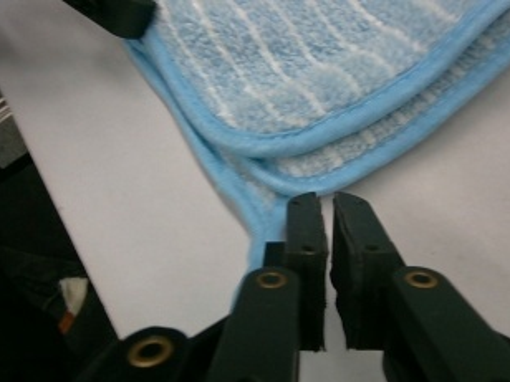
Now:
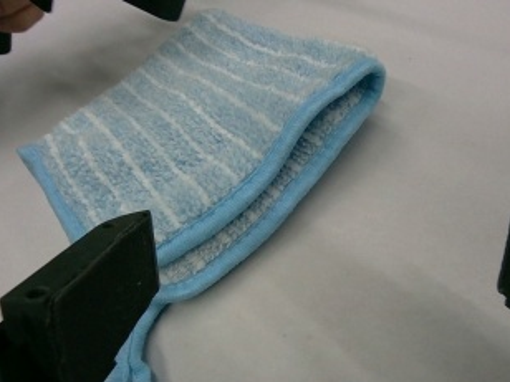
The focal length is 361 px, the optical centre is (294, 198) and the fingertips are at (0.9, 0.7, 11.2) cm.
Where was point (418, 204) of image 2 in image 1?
out of view
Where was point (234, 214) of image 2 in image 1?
[386, 110]
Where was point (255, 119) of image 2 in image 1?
[419, 6]
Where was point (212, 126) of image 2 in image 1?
[356, 10]
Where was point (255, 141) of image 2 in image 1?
[418, 32]
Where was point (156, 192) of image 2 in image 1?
[288, 77]
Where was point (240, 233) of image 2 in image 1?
[386, 136]
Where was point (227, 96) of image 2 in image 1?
out of view
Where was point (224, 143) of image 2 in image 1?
[372, 32]
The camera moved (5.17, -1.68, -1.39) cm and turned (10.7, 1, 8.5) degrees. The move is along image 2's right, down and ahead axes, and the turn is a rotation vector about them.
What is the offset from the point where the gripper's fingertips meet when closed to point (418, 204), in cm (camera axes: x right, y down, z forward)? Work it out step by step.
In image 1: out of view, so can't triangulate
Depth by eye ≈ 14.9 cm
Right of the camera = (x - centre x) * depth / focal length = (418 - 294) * 14.9 / 361 = 5.1 cm
Down from the camera = (y - centre y) * depth / focal length = (204 - 198) * 14.9 / 361 = 0.2 cm
Offset = (right, down, depth) - fingertips = (5.1, 0.2, 14.9) - (0.9, 0.7, 11.2) = (4.2, -0.5, 3.7) cm
Between the fingers? no
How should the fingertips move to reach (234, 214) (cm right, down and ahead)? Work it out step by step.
In image 1: (386, 110)
Lens distortion: small
Without the rotation = (386, 110) rotated by (-10.7, -1, -8.5) degrees = (368, 167)
Shift in x = 368 - 234 = 134 px
Pixels from centre = 368 - 294 = 74 px
Depth = (focal length * move right - pixels from centre * move ahead) / shift = (361 * 5.17 - 74 * (-1.39)) / 134 = (1866.37 - (-102.86)) / 134 = 1969.23 / 134 = 14.7 cm
Right of the camera = (x - centre x) * depth / focal length = (234 - 294) * 14.7 / 361 = -2.4 cm
Down from the camera = (y - centre y) * depth / focal length = (214 - 198) * 14.7 / 361 = 0.7 cm
Offset = (right, down, depth) - fingertips = (-2.4, 0.7, 14.7) - (0.9, 0.7, 11.2) = (-3.3, 0.0, 3.5) cm
Between the fingers? no
